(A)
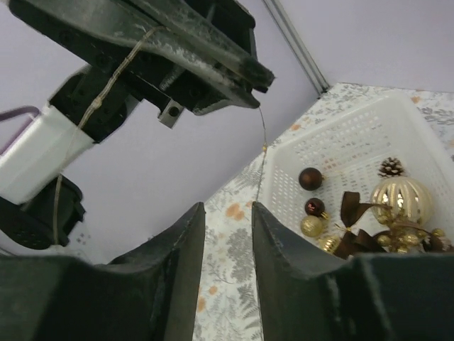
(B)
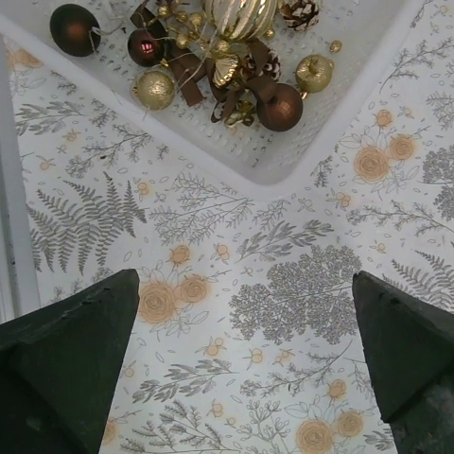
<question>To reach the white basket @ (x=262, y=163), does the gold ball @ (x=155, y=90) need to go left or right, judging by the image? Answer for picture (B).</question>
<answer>right</answer>
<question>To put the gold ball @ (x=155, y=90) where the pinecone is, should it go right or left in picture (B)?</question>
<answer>right</answer>
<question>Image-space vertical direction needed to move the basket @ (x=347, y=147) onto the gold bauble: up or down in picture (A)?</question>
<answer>down</answer>
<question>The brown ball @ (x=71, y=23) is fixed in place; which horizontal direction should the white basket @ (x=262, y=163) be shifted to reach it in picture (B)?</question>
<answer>left</answer>
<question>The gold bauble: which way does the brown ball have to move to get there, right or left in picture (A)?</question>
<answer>right</answer>
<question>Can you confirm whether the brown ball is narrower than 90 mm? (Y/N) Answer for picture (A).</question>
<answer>Y</answer>
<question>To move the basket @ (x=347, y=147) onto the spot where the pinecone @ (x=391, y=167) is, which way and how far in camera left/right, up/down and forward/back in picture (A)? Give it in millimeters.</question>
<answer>right by 34, down by 41, back by 91</answer>
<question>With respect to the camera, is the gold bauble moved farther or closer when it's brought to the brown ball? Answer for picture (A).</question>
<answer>farther</answer>
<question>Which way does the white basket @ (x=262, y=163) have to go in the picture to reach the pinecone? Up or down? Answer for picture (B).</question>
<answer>up</answer>
